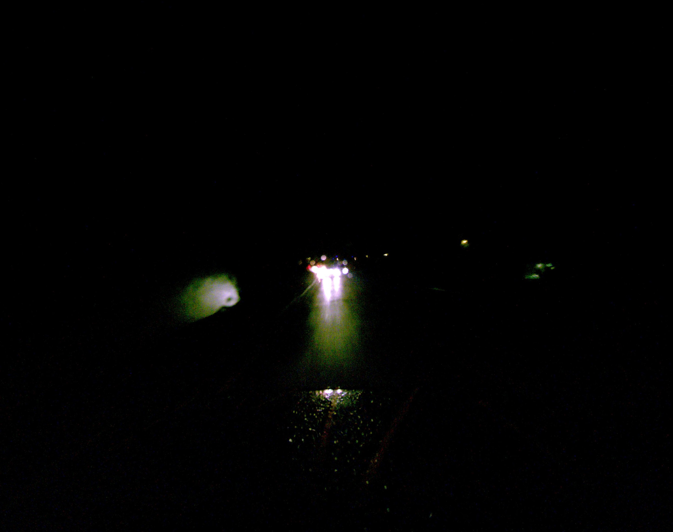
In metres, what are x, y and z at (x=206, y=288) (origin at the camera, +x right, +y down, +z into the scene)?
(-4.03, 0.61, 7.25)

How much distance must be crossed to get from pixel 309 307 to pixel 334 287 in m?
8.19

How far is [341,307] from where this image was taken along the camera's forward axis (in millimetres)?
9431

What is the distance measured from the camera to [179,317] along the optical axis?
5.56 meters

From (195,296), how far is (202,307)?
0.44 meters

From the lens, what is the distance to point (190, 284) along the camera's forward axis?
6.35 meters

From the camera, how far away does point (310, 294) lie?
1427cm

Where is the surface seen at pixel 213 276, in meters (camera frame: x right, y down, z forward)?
(-4.12, 0.26, 7.86)

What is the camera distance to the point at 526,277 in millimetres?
60961

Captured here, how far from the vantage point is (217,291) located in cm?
812

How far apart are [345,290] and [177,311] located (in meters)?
10.4

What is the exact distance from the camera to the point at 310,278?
29564 millimetres

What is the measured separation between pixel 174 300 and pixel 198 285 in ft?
4.37

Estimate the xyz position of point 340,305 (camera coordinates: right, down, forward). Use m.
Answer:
(0.13, 1.55, 10.02)

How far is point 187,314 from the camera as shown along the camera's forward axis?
5.97 meters

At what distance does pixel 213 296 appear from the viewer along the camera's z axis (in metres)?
7.67
